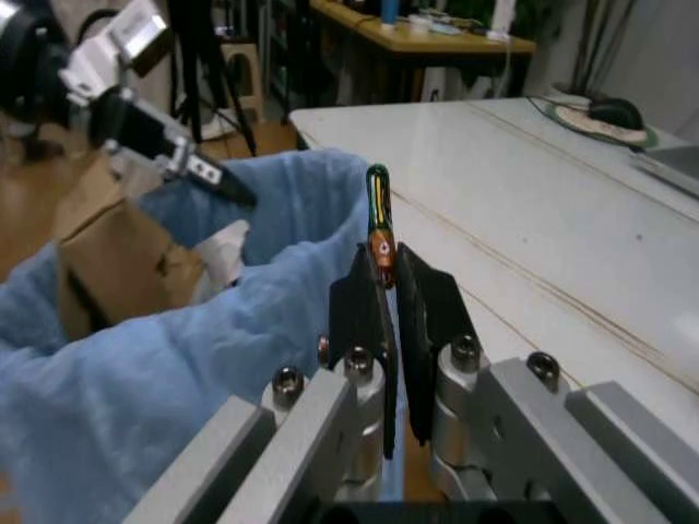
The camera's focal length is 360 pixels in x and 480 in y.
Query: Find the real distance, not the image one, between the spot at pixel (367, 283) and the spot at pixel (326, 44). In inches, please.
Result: Straight line: 92.4 in.
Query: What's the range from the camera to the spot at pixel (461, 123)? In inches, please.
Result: I'd say 26.7 in.
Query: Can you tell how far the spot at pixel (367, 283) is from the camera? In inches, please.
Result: It's about 4.3 in away.
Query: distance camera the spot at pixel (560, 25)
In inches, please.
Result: Roughly 98.7 in.
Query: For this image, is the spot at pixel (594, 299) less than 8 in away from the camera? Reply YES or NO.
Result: NO
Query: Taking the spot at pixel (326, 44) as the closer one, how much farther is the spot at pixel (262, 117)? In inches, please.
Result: That's about 23.3 in.
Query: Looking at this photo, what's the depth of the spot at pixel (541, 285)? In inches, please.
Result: I'd estimate 14.2 in.
